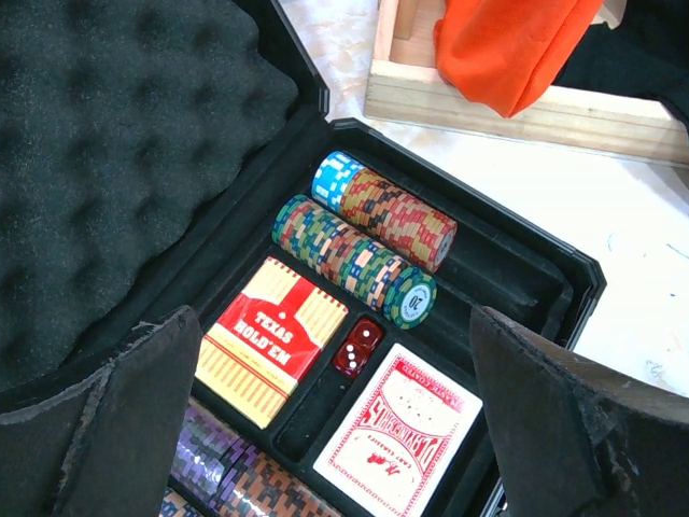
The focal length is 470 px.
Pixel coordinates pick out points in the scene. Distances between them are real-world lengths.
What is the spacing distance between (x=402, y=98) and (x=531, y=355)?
0.312m

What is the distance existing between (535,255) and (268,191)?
18.6cm

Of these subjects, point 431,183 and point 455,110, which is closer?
point 431,183

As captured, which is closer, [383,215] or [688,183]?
[383,215]

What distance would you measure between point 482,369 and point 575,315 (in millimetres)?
189

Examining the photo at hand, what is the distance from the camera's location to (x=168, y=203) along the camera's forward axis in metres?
0.283

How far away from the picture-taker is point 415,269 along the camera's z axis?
1.008ft

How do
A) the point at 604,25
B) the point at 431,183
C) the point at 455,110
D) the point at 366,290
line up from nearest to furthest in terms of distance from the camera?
the point at 366,290, the point at 431,183, the point at 455,110, the point at 604,25

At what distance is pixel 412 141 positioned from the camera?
0.396 m

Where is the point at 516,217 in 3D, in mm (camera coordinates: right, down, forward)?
(115, -28, 313)

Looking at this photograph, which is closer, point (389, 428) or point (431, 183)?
point (389, 428)

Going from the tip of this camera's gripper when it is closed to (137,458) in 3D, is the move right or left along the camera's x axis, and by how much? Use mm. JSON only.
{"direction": "left", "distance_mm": 42}

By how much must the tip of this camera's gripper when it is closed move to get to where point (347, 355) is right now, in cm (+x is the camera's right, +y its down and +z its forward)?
(0.5, 4.2, 14.7)

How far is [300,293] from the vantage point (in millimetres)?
306

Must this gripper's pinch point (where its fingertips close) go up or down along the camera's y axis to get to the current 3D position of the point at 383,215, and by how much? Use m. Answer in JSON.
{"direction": "up", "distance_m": 0.048}

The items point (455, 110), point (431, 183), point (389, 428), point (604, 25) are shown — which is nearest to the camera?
point (389, 428)

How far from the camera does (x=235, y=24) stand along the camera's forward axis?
0.958 ft

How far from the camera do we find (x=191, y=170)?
0.290m

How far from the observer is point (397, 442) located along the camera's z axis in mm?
276

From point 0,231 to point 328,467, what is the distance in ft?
0.708

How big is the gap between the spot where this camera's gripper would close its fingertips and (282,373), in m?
0.149

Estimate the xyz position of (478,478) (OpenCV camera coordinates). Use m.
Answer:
(0.074, 0.122, 0.258)

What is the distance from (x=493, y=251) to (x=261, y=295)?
16.4 cm

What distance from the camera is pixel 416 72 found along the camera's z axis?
1.173ft

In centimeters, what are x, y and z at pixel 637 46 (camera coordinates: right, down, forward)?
(27.0, -19.5, 43.0)

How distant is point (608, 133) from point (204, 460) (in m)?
0.381

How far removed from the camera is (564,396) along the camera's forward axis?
0.291 ft
